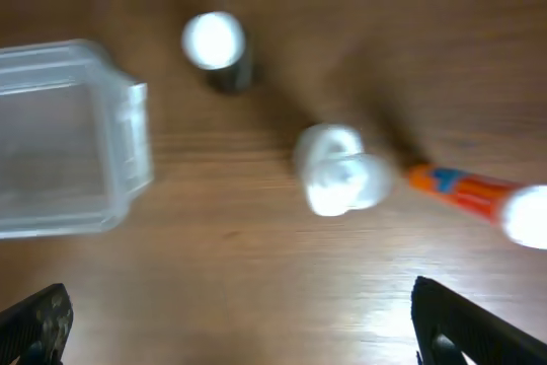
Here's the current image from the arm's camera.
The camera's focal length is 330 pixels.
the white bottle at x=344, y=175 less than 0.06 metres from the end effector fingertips Nope
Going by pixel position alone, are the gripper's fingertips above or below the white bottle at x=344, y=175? Below
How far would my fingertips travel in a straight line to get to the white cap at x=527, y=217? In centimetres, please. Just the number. 17.4
